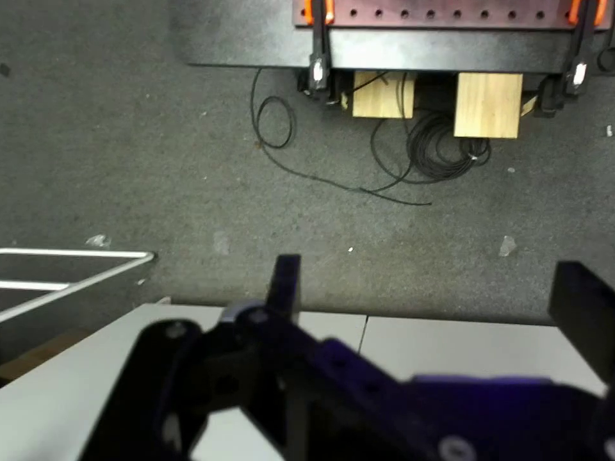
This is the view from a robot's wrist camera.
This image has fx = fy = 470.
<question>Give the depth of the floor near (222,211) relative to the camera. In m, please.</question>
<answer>1.426 m.</answer>
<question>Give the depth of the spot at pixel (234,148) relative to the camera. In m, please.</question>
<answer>1.391 m.</answer>
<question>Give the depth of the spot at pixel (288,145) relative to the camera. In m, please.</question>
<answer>1.363 m.</answer>
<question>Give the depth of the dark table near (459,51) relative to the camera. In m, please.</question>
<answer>0.495 m.</answer>
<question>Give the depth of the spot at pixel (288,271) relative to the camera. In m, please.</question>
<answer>0.143 m.</answer>
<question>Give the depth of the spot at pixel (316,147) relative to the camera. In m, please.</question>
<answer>1.350 m.</answer>
